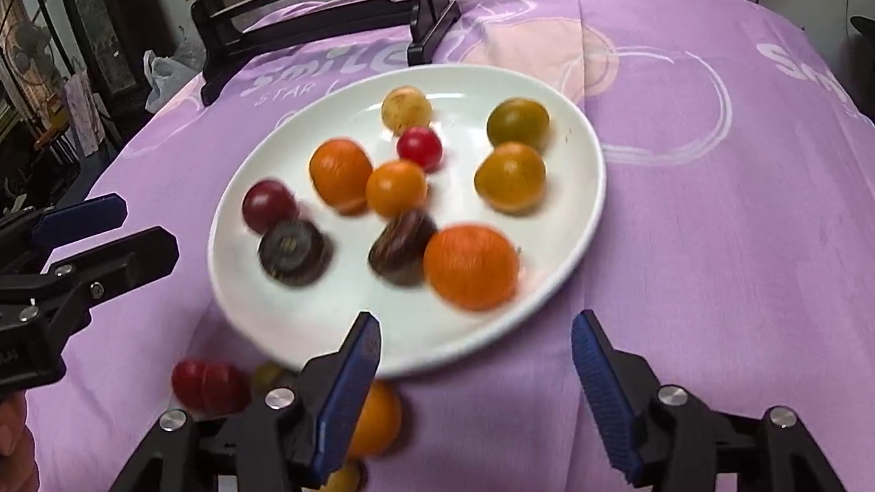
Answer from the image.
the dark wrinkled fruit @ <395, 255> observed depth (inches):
7.4
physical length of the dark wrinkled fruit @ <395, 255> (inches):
1.5
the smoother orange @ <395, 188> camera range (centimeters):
22.2
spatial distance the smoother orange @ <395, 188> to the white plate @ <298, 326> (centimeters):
9.5
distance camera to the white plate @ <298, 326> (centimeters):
19.7
